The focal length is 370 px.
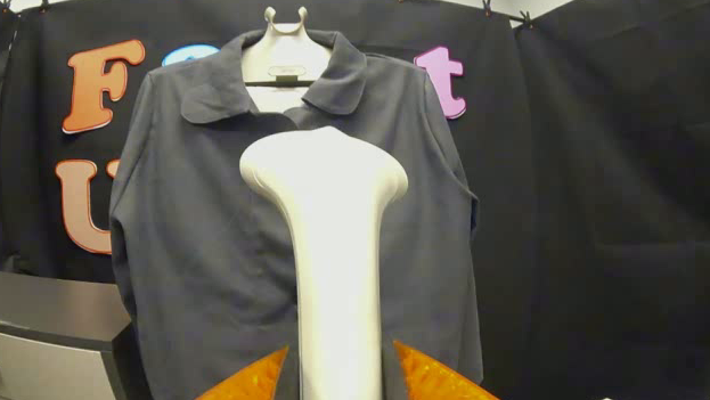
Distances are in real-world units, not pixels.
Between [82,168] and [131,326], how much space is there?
0.748 metres

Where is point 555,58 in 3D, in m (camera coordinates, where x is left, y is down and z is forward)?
(-0.741, -0.585, 1.135)

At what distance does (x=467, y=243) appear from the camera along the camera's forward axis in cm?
41.6

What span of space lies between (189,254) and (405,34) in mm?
1063

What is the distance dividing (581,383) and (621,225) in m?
0.602

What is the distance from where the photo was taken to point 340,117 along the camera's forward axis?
426mm

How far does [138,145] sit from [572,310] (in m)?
1.242

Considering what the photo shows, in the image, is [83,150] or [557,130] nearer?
[83,150]

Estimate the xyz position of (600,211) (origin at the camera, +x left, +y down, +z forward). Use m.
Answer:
(-0.761, 0.045, 0.982)

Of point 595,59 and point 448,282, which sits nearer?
point 448,282

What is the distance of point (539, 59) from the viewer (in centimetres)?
119.3

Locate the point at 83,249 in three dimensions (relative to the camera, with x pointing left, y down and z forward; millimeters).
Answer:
(789, 171, 877)

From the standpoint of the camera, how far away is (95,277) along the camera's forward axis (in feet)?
2.893

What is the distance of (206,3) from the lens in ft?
3.242

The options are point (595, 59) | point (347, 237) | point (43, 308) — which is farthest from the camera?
point (595, 59)

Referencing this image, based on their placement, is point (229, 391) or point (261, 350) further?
point (261, 350)

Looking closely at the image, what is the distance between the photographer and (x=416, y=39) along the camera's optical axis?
1.115 m

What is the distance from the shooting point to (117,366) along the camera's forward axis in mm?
326

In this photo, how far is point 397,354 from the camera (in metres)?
0.126

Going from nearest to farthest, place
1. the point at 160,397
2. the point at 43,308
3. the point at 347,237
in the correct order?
the point at 347,237, the point at 160,397, the point at 43,308

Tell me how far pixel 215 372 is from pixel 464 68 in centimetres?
120.5

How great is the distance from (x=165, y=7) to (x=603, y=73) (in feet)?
4.800

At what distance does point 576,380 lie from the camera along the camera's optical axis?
93.5cm
